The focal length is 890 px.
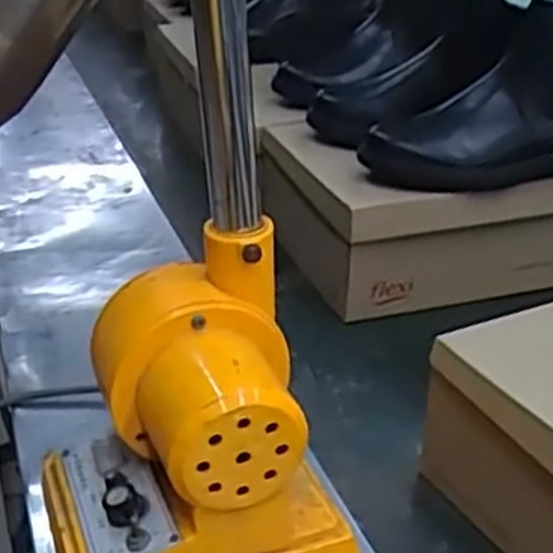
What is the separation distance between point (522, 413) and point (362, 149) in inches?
16.38

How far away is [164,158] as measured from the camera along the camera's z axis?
4.573ft

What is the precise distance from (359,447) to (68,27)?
0.45 meters

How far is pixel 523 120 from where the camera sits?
2.938ft

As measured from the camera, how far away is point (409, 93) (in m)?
1.00

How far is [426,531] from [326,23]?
32.98 inches

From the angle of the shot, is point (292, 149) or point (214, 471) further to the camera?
point (292, 149)

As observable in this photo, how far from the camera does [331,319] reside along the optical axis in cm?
95.7

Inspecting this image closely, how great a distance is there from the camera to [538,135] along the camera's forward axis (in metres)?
0.89

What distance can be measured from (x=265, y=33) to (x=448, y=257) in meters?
0.50

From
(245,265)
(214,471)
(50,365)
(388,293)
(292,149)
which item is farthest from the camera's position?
(292,149)

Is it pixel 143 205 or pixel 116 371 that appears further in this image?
pixel 143 205

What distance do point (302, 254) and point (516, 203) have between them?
232 millimetres

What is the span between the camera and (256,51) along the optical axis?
1.26m

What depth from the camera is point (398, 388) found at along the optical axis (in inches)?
31.61

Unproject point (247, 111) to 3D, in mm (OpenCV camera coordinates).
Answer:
(-20, -106, 575)

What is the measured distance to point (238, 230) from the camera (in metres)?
0.57

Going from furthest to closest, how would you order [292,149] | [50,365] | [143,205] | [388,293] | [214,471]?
1. [143,205]
2. [292,149]
3. [388,293]
4. [50,365]
5. [214,471]

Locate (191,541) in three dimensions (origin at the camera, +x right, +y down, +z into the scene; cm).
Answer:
(-5.4, 16.7, 55.2)

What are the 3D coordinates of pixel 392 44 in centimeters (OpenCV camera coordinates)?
(14.2, -28.8, 114.0)

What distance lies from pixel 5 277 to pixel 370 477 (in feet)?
1.58

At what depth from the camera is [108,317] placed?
60.5 cm

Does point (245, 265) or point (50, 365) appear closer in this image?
point (245, 265)
